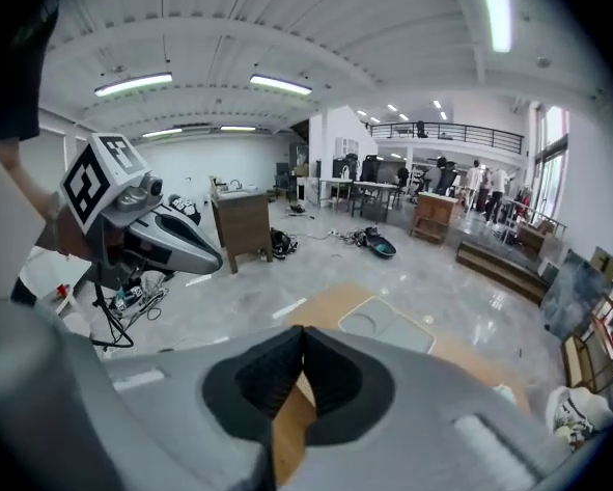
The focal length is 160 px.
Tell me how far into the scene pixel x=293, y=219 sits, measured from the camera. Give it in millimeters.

around 3340 millimeters

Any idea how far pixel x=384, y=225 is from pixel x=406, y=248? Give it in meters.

around 1.046 meters

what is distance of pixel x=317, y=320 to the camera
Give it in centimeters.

around 56.0 centimeters

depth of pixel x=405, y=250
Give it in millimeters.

around 2078 millimeters

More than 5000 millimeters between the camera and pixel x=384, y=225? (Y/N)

N

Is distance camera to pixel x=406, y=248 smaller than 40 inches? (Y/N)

N

